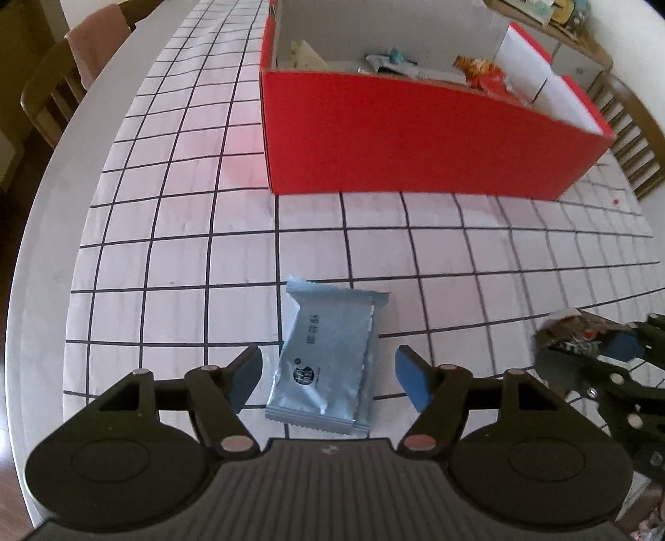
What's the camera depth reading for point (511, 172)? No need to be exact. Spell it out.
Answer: two hundred two millimetres
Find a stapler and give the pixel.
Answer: can't see any stapler
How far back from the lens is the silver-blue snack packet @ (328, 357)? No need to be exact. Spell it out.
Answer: one hundred sixty-one millimetres
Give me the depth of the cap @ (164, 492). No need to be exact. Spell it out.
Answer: can't see any cap
